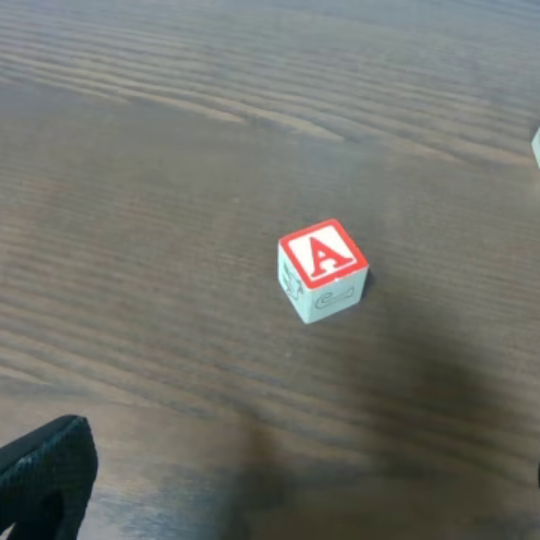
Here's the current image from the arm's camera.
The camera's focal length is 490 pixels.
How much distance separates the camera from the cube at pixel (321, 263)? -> Maybe 8.1 inches.
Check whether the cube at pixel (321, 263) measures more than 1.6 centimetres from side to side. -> Yes.
